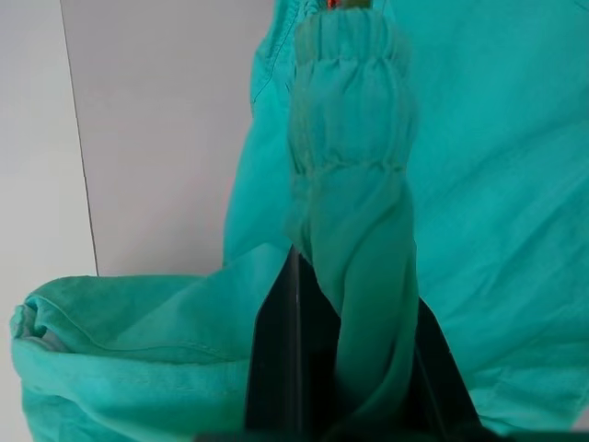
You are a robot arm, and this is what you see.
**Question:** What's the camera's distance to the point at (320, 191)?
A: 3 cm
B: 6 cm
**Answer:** B

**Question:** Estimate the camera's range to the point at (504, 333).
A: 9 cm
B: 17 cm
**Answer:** B

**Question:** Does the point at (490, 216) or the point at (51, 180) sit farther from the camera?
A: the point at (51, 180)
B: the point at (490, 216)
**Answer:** A

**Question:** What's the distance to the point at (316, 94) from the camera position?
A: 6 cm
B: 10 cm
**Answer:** A

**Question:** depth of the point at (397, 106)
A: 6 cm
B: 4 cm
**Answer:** A

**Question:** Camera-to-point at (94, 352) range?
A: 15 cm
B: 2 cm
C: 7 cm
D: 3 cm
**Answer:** A

